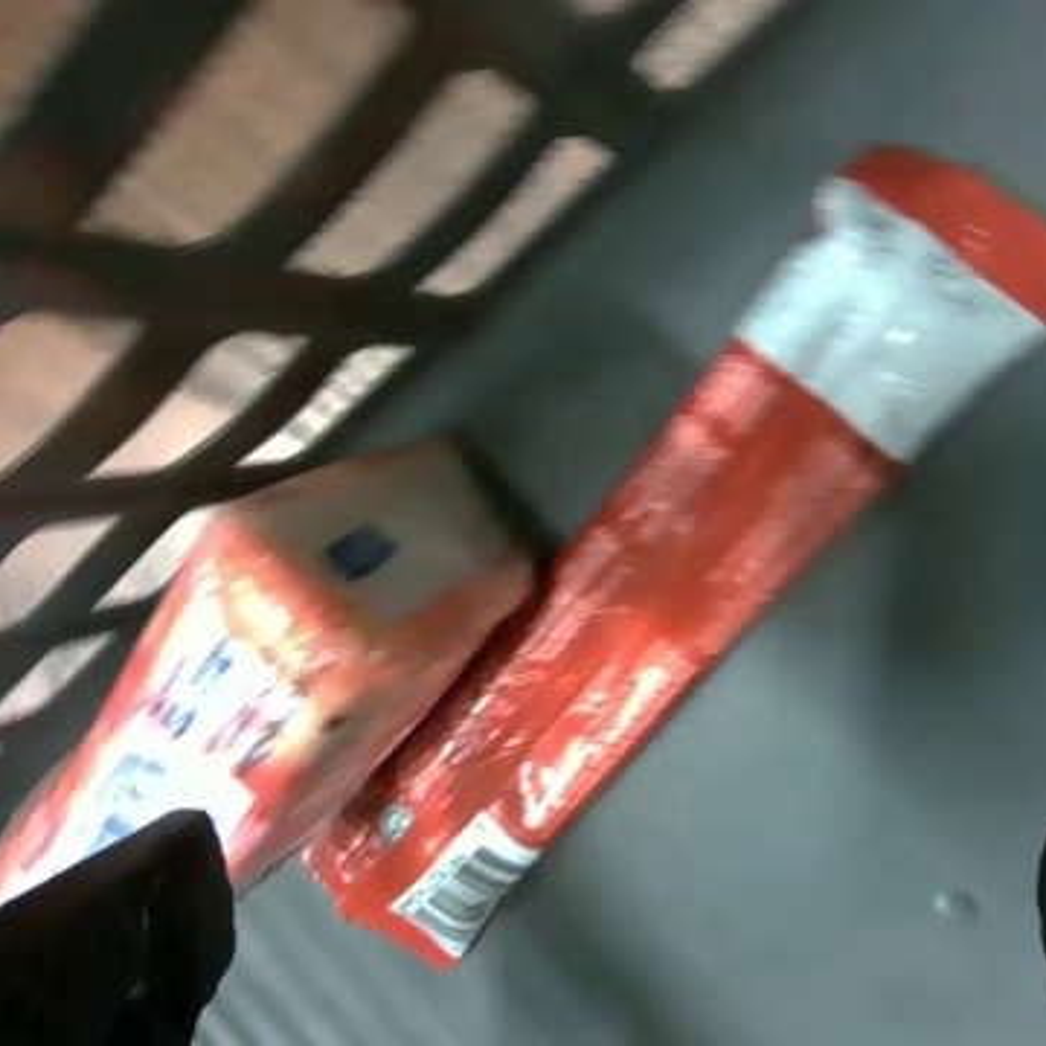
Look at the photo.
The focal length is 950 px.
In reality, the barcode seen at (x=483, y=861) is 1.3 centimeters wide.
